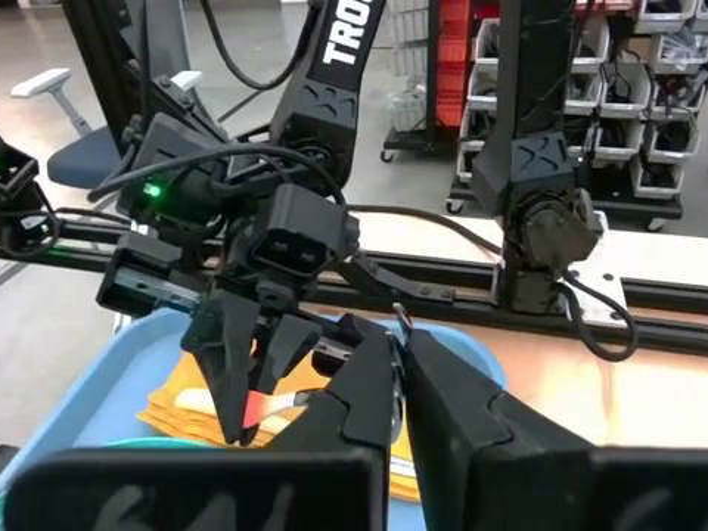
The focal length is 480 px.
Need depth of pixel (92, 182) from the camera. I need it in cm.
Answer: 169.3cm
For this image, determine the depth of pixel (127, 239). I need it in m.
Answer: 0.265m
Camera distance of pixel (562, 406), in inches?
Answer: 14.6in
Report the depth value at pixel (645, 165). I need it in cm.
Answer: 184.2cm
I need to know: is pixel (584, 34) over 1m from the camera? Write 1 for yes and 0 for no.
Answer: 1
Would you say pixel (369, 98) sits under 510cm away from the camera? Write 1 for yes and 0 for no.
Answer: 1
